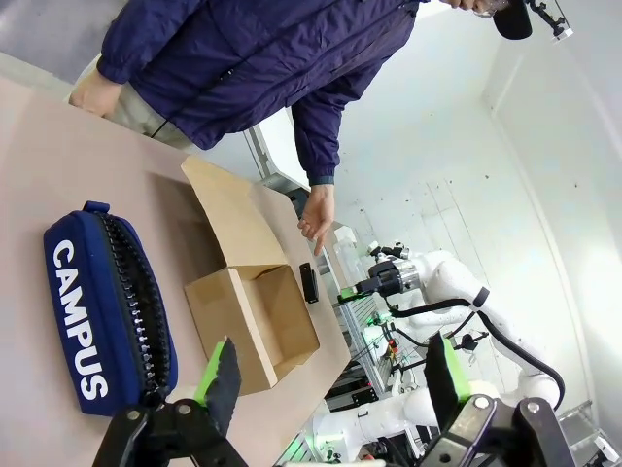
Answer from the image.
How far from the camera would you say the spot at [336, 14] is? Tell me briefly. I'd estimate 0.53 m.
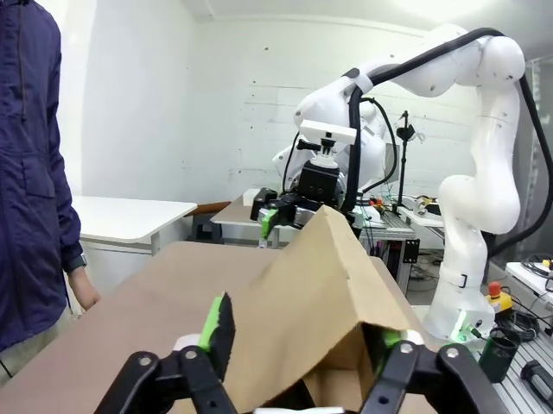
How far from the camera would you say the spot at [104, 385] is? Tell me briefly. I'd estimate 0.31 m.
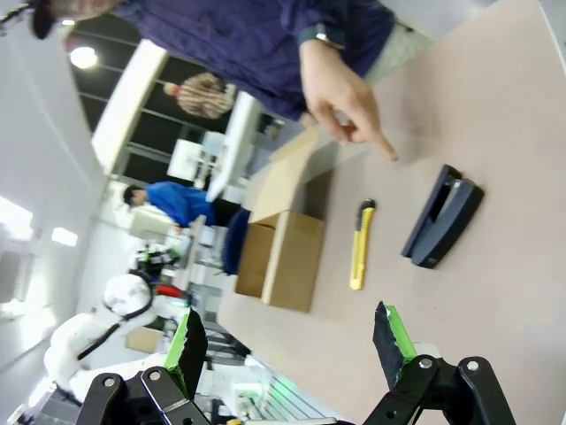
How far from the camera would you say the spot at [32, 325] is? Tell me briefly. I'd estimate 2.97 m.
